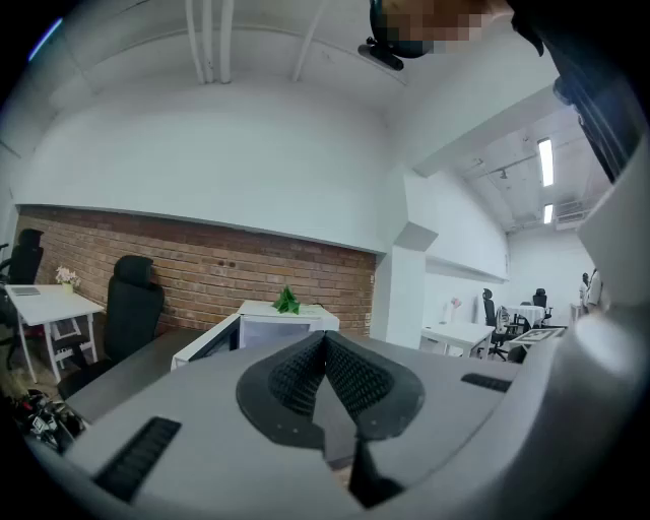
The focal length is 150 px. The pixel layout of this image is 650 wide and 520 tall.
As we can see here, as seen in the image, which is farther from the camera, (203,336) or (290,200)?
(290,200)

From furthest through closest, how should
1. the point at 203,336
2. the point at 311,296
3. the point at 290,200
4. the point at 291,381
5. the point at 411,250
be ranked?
the point at 411,250
the point at 311,296
the point at 290,200
the point at 203,336
the point at 291,381

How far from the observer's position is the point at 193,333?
2.198 ft

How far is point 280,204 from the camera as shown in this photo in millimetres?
864

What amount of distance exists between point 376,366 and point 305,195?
0.985 meters

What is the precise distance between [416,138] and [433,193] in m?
0.511

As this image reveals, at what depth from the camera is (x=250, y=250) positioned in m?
0.901

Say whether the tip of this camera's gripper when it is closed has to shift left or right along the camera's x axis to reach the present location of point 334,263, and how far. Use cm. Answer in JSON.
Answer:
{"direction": "right", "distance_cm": 6.2}

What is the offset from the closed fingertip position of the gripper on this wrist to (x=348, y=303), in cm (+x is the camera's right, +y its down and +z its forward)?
(17.0, 27.9, 99.6)

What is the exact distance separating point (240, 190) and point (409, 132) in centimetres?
153.9

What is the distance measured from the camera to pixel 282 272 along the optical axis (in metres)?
0.960

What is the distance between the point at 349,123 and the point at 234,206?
128.5cm

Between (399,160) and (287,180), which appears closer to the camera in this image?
(287,180)

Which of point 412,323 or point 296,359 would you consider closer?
point 296,359

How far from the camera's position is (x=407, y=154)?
111.5 centimetres

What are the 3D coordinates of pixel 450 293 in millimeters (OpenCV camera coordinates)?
(1645, 454, 1658)

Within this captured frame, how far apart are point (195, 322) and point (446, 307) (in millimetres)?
2497

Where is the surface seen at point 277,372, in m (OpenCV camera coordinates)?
(-0.022, 0.054, 0.061)

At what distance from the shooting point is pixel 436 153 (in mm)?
884

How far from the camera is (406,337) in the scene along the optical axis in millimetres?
1048

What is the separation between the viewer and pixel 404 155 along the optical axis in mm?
1144

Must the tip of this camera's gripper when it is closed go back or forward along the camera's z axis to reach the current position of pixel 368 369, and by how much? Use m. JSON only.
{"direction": "back", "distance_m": 0.045}

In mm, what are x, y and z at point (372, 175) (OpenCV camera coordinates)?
(392, -694, 1152)

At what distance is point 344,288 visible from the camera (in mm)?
1105

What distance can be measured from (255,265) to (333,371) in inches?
36.43

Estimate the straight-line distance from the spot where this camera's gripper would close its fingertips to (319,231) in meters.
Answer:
0.858

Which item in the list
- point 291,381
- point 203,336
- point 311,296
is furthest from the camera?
point 311,296
